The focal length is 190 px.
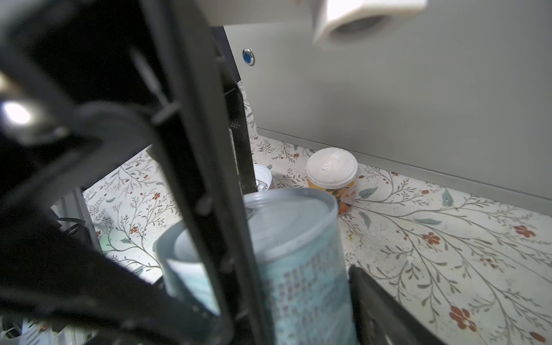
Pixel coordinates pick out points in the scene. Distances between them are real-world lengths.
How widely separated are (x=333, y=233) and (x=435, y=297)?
0.229 metres

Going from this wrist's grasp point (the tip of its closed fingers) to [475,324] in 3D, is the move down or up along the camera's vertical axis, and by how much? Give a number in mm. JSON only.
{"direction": "down", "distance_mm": 85}

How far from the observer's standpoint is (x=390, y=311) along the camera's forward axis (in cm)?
6.5

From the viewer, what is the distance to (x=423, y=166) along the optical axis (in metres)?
0.275

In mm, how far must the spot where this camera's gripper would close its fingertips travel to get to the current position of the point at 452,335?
215

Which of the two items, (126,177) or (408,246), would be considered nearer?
(408,246)

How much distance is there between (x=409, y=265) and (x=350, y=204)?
0.090m

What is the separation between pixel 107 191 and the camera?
496 millimetres

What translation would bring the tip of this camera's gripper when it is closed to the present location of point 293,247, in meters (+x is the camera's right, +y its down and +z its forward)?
(0.009, -0.030, -0.041)

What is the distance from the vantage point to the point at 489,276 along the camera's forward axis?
7.83 inches

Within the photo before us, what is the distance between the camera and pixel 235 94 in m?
0.113

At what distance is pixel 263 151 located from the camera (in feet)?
1.449

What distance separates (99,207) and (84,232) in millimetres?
67

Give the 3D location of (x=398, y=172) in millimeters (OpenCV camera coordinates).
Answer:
(210, 7, 306)

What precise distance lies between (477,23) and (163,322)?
282mm

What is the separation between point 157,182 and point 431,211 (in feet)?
1.724

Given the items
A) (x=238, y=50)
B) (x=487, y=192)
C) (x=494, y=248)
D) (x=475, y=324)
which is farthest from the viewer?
(x=238, y=50)

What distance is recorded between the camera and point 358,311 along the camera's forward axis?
8.3cm

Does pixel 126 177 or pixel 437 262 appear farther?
pixel 126 177

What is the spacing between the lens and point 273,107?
39.3cm

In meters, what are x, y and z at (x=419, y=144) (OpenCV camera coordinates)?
(0.207, -0.029, 0.260)

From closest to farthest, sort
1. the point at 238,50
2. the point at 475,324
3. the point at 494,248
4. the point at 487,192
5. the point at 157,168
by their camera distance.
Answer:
the point at 475,324 < the point at 494,248 < the point at 487,192 < the point at 238,50 < the point at 157,168

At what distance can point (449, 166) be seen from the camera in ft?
0.830

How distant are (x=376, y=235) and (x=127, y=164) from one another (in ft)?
2.108

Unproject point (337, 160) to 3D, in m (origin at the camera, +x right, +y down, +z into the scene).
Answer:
(0.096, -0.010, 0.260)

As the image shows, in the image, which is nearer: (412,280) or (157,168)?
(412,280)

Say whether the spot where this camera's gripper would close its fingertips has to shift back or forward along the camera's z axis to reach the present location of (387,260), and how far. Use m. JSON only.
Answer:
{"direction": "forward", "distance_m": 0.138}
